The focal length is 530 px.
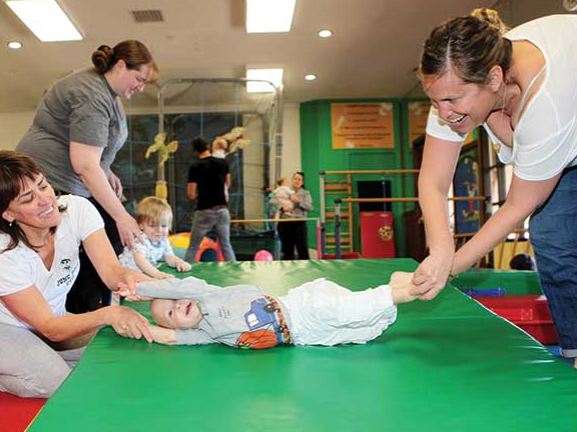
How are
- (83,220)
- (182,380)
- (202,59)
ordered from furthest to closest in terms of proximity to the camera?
(202,59) > (83,220) > (182,380)

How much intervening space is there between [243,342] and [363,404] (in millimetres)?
490

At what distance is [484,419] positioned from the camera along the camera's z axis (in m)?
0.98

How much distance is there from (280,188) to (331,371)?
5215 mm

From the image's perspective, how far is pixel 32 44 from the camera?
245 inches

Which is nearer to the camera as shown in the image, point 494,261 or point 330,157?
point 494,261

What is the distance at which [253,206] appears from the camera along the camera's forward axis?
310 inches

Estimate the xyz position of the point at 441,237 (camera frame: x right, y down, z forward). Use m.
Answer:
(0.43, 0.06, 1.51)

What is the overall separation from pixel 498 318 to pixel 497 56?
2.81 ft

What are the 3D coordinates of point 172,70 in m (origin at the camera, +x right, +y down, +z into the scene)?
(-1.61, -2.02, 7.37)

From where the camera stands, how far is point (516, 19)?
16.7 ft

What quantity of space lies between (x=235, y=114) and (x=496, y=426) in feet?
24.5

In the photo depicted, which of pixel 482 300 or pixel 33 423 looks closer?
pixel 33 423

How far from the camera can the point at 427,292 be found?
58.0 inches

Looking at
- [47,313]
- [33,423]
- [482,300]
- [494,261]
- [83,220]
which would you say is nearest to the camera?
[33,423]

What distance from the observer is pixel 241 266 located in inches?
114

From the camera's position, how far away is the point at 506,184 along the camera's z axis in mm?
6308

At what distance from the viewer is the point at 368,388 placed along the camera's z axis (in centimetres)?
113

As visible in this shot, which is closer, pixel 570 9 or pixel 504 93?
pixel 504 93

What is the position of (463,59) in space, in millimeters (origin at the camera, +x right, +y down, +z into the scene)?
(403, -362, 1232)

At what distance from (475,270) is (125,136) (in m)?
2.31

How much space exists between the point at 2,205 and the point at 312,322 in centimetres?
92

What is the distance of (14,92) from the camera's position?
26.4ft
